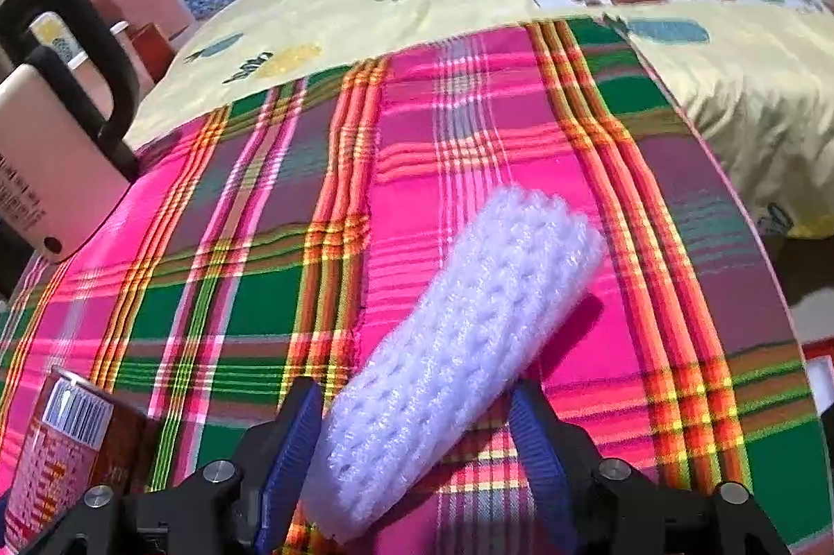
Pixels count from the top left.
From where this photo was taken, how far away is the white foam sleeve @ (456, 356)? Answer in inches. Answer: 4.4in
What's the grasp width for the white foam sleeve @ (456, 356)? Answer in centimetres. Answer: 3.5cm
